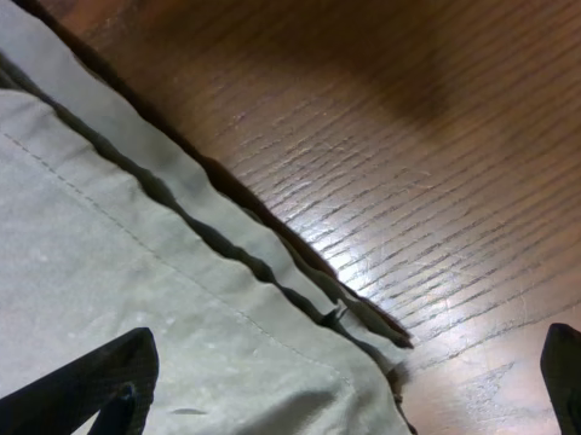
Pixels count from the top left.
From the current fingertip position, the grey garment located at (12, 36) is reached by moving 9.8 centimetres left, 7.2 centimetres up and 5.3 centimetres forward.
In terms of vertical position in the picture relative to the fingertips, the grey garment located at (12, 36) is further up.
